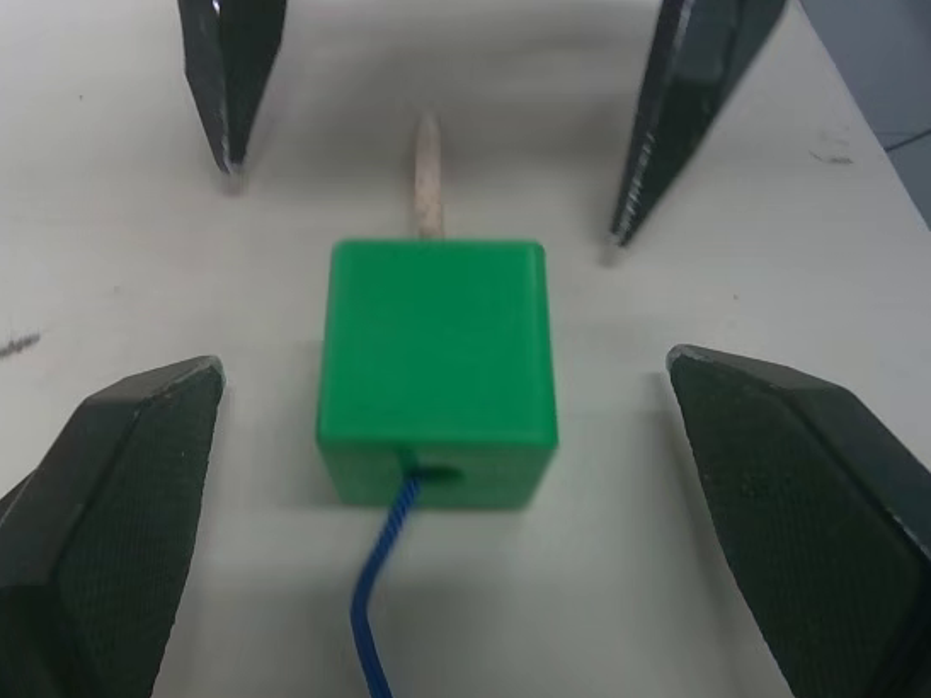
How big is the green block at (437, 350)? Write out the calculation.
Physical span ≈ 3.8 cm
Edges: (437, 240), (437, 506)
Span in pixels = 506 - 240 = 266 px
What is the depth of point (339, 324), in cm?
8.7
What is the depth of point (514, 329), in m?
0.09
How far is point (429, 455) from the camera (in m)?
0.08
